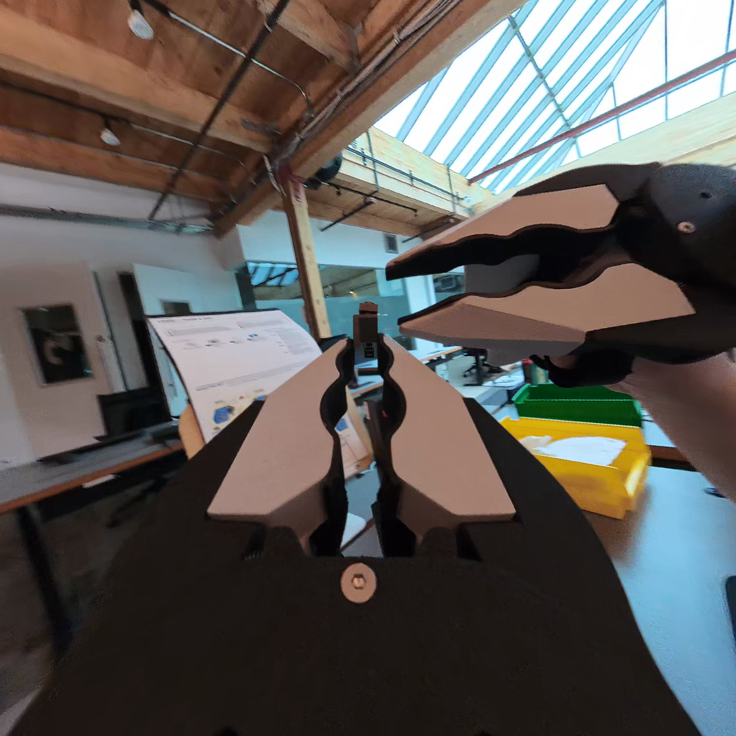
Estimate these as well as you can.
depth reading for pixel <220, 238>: 4.6 meters
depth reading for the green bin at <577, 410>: 0.8 meters
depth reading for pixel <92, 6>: 2.0 meters
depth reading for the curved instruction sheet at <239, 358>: 0.6 meters
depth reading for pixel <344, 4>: 2.2 meters
